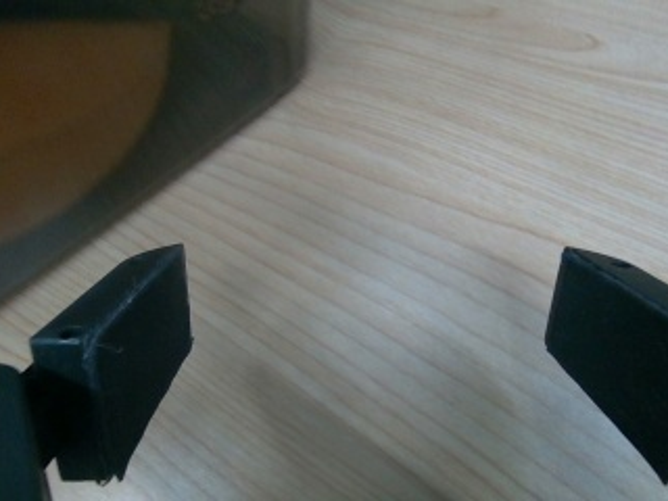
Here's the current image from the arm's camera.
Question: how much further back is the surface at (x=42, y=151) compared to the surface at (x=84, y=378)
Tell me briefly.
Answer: By about 59 mm.

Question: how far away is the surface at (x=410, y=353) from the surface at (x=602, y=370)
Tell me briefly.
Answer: Around 50 mm.

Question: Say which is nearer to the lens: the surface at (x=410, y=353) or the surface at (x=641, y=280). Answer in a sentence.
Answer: The surface at (x=641, y=280) is closer to the camera.

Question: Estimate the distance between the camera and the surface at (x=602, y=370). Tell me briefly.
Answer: 80 mm.

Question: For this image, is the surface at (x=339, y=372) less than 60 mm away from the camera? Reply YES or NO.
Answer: NO

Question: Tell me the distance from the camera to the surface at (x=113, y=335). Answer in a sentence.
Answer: It's 65 mm away.

